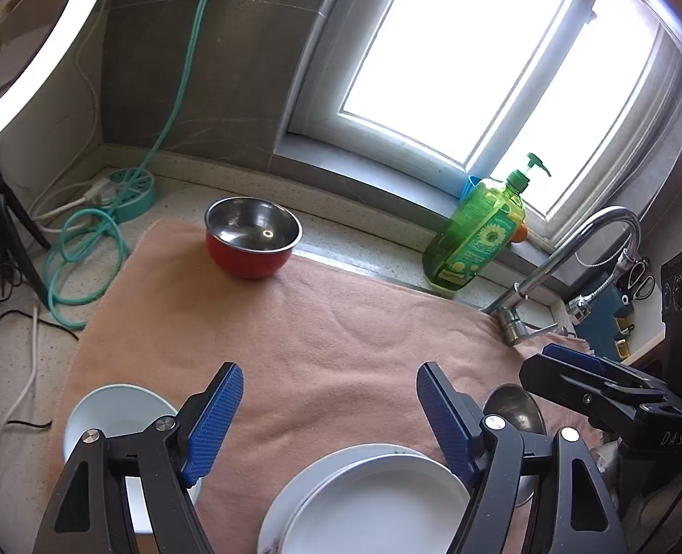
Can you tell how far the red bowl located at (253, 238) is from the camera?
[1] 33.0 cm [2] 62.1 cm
1
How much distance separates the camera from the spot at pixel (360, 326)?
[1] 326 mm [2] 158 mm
1
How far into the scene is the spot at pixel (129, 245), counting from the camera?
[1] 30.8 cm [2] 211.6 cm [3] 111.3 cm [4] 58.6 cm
1
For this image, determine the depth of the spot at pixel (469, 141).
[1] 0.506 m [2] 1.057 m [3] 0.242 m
1
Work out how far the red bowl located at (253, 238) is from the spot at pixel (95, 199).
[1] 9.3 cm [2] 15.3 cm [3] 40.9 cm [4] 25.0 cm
4
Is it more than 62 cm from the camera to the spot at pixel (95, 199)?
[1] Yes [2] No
2
